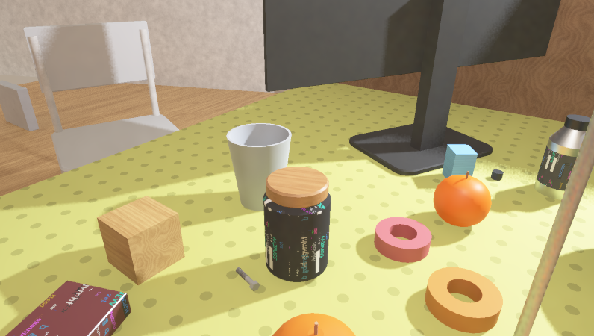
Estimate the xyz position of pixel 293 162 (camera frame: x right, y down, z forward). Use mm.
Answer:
(-5, -9, 674)

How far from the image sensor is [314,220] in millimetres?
378

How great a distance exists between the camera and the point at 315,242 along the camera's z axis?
1.280 feet

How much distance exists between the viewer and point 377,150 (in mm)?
697

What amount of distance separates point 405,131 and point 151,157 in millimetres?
480

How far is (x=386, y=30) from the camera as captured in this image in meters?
0.594

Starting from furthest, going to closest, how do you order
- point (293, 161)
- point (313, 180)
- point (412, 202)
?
1. point (293, 161)
2. point (412, 202)
3. point (313, 180)

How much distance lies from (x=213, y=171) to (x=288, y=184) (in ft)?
0.951

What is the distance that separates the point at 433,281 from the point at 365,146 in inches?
14.00

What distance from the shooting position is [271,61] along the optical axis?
0.528 m

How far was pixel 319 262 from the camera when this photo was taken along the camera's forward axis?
407mm

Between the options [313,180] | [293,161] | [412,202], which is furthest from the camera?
[293,161]

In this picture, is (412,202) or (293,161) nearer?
(412,202)

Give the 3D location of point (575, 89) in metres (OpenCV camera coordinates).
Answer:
(0.588, -0.166, 0.835)

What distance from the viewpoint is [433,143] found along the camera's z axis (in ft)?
2.310

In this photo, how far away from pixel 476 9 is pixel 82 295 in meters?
0.691

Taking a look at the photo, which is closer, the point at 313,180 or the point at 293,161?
the point at 313,180

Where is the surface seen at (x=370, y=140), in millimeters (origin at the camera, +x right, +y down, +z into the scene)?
(138, -52, 741)

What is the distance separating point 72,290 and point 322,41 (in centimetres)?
42.0

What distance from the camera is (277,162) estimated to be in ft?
1.656

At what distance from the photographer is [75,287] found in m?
0.371

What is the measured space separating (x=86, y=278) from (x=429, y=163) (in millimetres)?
512
